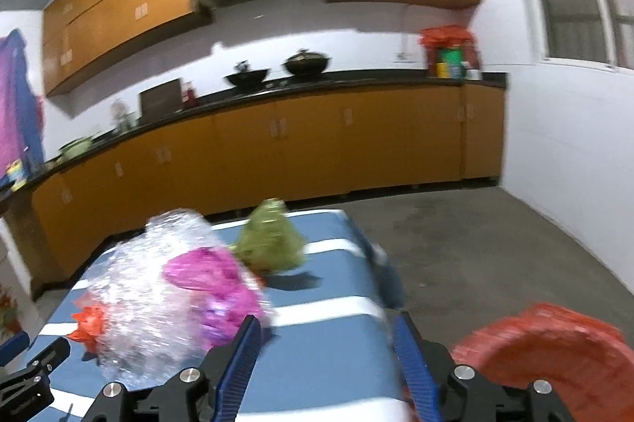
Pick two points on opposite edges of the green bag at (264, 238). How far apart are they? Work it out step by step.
Actual size ≈ 7.6 cm
Opposite edges: (250, 214), (283, 270)
Size in pixels = √((283 − 250)² + (270 − 214)²) = 65 px
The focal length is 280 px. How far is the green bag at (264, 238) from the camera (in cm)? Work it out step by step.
Depth = focal length × actual size / size in pixels = 280 × 7.6 / 65 = 32.7 cm
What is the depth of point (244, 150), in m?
1.546
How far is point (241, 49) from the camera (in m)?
1.635
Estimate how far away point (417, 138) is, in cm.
158.7
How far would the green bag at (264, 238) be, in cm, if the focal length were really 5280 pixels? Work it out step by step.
Depth = focal length × actual size / size in pixels = 5280 × 7.6 / 65 = 617.4 cm
